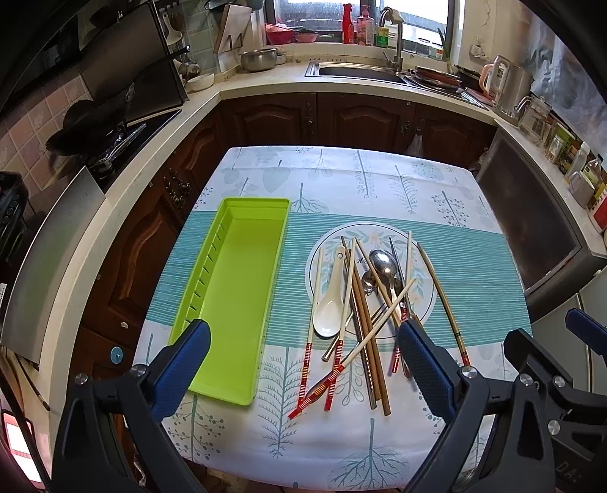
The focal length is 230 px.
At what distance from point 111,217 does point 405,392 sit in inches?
20.98

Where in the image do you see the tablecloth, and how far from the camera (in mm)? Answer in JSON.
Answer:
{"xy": [341, 178], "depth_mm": 458}

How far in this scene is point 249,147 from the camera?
547 mm

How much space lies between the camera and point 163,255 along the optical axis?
1.666 ft

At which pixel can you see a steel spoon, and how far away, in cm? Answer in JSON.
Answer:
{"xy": [383, 262], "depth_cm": 33.4}

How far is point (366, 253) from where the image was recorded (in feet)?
1.164

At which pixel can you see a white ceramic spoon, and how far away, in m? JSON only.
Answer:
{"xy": [329, 303], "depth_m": 0.305}

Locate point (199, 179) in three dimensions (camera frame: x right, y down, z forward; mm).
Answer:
(-320, -245, 653)

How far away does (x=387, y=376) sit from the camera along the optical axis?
0.252m

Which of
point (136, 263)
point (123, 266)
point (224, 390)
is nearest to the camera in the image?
point (224, 390)

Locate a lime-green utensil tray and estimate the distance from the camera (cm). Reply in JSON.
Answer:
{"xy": [235, 299], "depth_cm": 31.8}

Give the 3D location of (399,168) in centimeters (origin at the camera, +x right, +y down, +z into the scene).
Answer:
(22.6, -20.6, 48.0)

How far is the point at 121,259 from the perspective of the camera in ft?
1.192

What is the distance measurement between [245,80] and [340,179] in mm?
645

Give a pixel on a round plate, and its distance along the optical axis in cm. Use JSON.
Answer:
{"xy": [379, 231], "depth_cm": 37.8}

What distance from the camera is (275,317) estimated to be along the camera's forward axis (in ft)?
0.997

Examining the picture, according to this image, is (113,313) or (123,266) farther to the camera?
(123,266)

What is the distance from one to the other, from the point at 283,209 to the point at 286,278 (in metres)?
0.113

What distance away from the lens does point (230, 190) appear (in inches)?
17.81

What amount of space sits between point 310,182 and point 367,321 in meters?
0.294

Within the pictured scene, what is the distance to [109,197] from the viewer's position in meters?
0.335
